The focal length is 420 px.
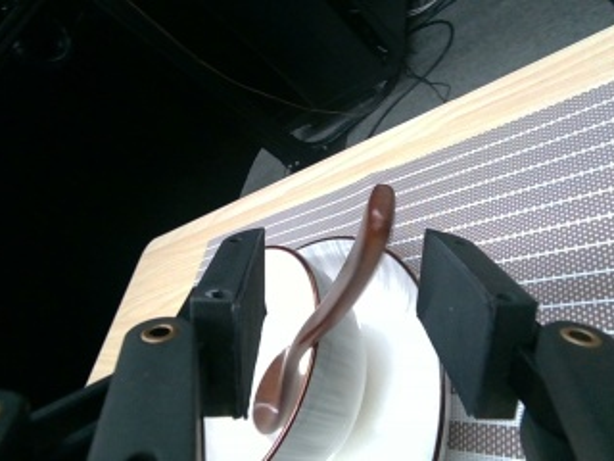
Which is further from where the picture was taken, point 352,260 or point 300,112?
point 300,112

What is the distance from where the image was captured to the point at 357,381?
17.6 cm

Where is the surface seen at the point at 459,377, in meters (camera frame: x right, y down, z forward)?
(0.030, 0.029, 0.081)

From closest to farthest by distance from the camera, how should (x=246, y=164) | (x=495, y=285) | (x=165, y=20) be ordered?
1. (x=495, y=285)
2. (x=165, y=20)
3. (x=246, y=164)

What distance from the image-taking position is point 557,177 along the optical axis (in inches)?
8.06

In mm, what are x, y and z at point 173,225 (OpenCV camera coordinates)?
(-435, -16, 1354)

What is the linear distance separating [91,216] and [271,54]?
813 mm

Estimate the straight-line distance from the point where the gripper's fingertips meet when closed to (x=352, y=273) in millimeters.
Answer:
7

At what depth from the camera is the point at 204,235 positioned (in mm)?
481

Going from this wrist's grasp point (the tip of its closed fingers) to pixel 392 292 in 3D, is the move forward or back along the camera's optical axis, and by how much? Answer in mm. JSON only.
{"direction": "forward", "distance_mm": 113}

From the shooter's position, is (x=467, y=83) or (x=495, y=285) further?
(x=467, y=83)

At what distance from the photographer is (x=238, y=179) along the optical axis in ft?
5.237

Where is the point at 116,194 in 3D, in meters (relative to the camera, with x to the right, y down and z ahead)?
(-0.565, -0.105, 1.225)

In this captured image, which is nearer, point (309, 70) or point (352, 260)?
point (352, 260)

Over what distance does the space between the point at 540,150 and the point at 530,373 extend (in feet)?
0.613

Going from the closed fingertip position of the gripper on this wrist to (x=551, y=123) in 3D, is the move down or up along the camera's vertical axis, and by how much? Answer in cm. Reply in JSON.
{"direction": "up", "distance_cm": 6.3}

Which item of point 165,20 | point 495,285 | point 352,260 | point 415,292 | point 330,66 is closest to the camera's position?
point 495,285

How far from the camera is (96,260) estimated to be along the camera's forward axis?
3.764 feet

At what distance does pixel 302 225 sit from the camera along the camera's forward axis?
1.133 feet

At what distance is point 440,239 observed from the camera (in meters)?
0.091

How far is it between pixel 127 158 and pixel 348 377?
126.5 cm

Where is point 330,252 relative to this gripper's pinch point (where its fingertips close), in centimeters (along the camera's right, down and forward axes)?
(0.7, 0.7, 14.2)

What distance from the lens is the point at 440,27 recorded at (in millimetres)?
1542

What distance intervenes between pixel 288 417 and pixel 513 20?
1.477m

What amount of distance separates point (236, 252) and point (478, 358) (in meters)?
0.051

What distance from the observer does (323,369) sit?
0.516 feet

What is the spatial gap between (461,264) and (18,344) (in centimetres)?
116.5
